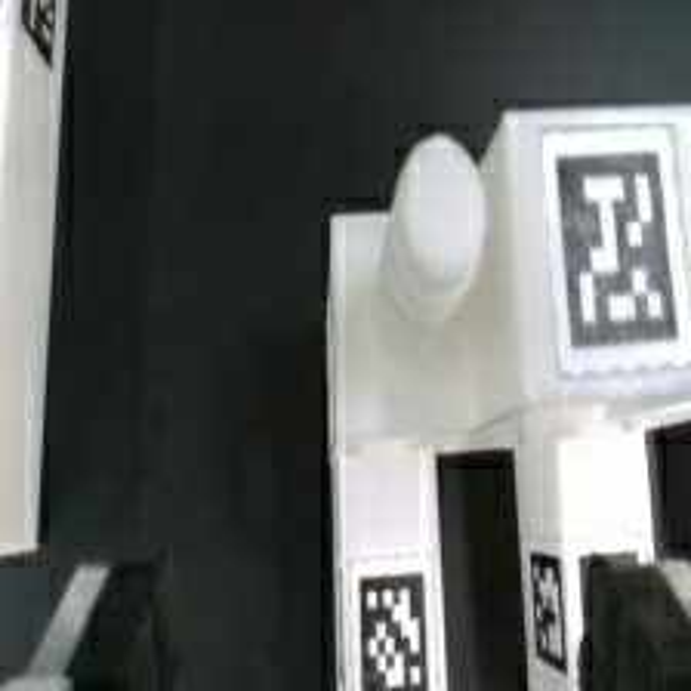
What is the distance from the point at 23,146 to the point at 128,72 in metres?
0.040

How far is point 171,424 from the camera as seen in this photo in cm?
17.6

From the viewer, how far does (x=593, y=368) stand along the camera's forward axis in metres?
0.084

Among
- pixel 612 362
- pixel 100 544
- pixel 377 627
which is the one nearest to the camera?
pixel 612 362

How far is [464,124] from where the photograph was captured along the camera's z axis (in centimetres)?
19.7

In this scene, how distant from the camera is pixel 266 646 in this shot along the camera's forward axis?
0.169 m

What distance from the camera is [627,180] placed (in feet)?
0.289

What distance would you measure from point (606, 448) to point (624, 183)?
81mm

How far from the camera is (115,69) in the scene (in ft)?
0.621

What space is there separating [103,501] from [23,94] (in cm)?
8.3

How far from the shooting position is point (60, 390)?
175 millimetres

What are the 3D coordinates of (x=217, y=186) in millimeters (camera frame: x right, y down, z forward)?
(-51, -33, 187)

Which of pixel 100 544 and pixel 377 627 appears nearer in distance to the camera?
pixel 377 627

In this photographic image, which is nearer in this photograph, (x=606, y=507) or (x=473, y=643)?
(x=606, y=507)

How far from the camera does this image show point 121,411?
175mm

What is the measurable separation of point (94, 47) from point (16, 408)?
82 millimetres

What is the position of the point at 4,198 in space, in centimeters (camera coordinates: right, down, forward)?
(-11.2, -2.6, 15.7)

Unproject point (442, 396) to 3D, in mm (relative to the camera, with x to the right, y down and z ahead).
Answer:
(21, 7, 111)

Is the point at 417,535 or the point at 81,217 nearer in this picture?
the point at 417,535

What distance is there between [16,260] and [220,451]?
7.6 cm

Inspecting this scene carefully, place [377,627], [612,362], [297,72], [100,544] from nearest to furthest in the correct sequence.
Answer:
[612,362] → [377,627] → [100,544] → [297,72]

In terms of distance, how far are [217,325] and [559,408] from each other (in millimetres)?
127

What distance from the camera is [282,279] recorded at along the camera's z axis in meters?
0.184
